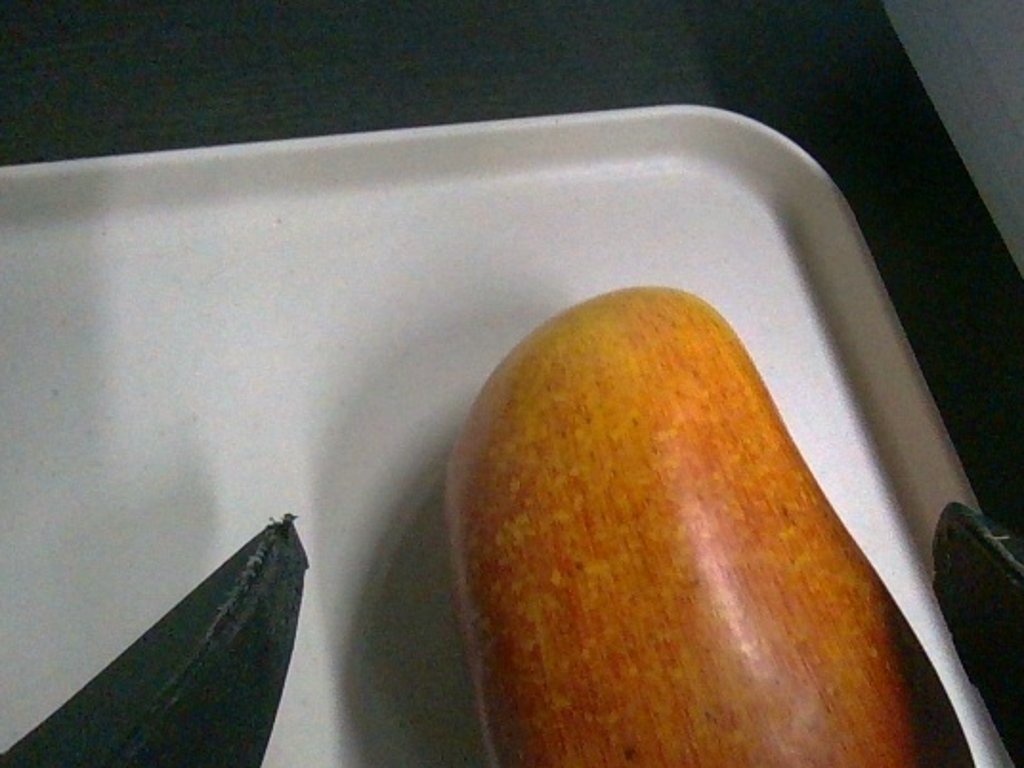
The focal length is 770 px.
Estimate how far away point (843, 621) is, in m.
0.086
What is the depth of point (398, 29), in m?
0.188
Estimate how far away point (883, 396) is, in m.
0.157
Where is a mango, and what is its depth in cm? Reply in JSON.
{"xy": [700, 574], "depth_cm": 8.4}
